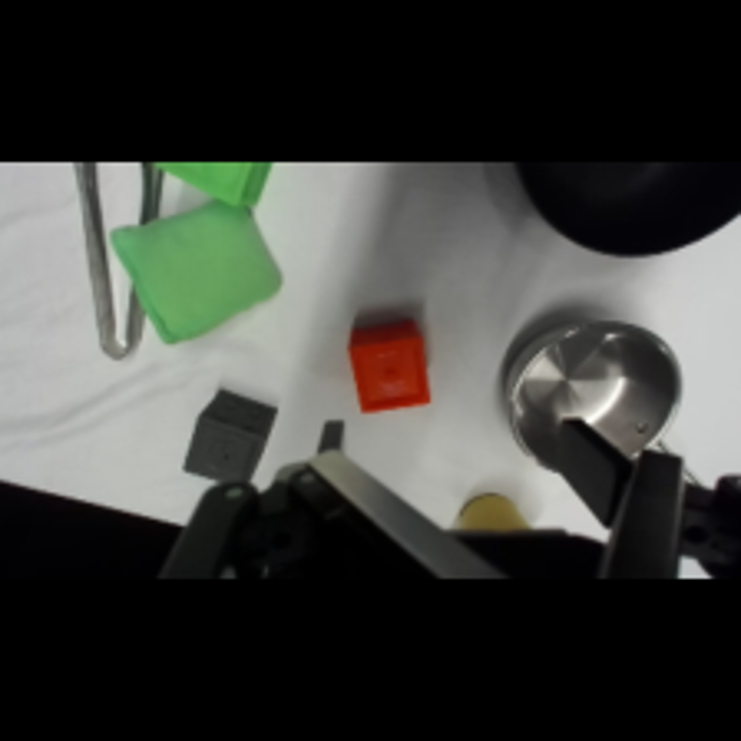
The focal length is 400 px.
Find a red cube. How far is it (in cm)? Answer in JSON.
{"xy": [388, 365], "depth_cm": 30.8}
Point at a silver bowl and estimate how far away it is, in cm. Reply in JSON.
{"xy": [623, 382], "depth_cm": 35.5}
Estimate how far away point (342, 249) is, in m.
0.325
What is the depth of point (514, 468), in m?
0.401
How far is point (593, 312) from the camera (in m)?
0.344
